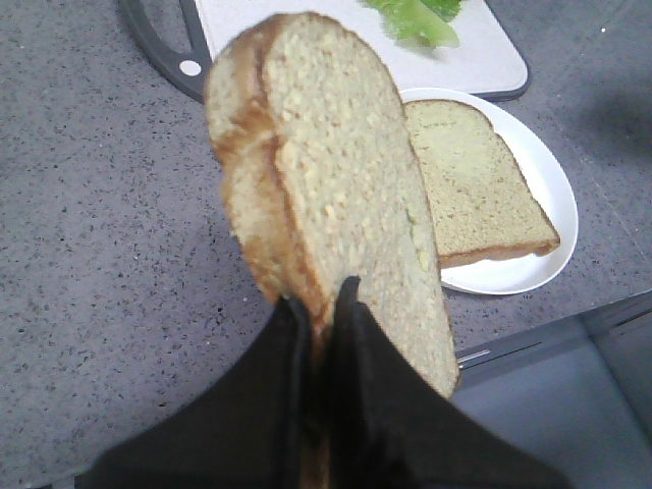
Where in the image do you see any bread, and how far from the camera (in mm)?
Answer:
x=336, y=173, 135 mm
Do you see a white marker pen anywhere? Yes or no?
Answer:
no
Do you have the plate in sight? Yes or no?
Answer:
yes
